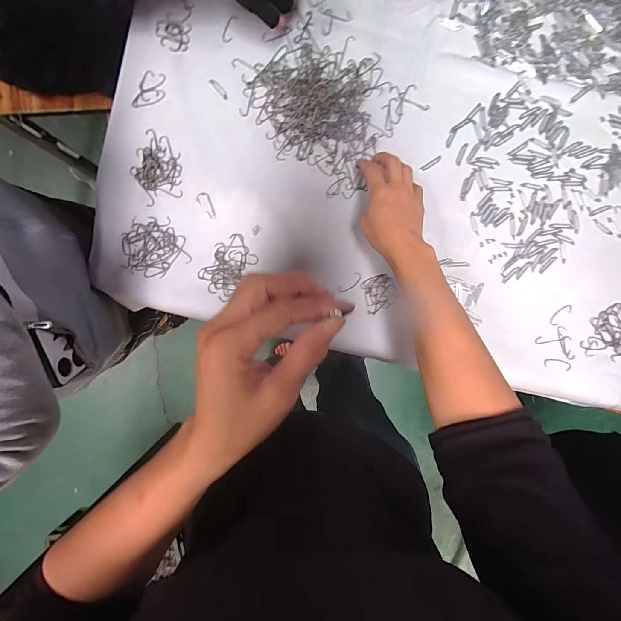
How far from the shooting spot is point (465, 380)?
0.955 feet

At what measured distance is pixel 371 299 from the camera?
1.493ft

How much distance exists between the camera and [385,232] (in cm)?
35.8

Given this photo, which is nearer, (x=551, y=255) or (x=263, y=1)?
(x=263, y=1)

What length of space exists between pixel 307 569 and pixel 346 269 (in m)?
0.34

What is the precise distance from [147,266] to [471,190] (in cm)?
46.2

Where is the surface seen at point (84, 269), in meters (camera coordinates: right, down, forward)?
(-0.306, -0.056, 0.436)

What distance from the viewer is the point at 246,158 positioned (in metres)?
0.44

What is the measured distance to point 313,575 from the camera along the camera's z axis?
1.046ft

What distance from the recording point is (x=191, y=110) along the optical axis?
0.44m

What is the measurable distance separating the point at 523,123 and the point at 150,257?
21.43 inches

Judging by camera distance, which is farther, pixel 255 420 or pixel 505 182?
pixel 505 182

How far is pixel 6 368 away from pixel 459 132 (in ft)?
1.80

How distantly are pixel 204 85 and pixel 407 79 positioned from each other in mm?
275

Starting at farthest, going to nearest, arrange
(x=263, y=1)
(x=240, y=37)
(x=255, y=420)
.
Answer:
(x=240, y=37) → (x=263, y=1) → (x=255, y=420)

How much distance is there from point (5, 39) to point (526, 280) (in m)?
0.82

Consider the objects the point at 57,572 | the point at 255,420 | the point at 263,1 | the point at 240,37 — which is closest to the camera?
the point at 255,420

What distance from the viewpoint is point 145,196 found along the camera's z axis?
442 mm

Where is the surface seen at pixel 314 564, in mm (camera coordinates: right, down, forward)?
(4, 255, 324)

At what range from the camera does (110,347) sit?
1.499 ft

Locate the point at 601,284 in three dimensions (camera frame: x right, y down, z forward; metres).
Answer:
(0.407, -0.038, 0.453)

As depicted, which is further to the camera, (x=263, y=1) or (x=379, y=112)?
(x=379, y=112)

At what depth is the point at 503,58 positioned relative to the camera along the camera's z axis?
43.5 centimetres
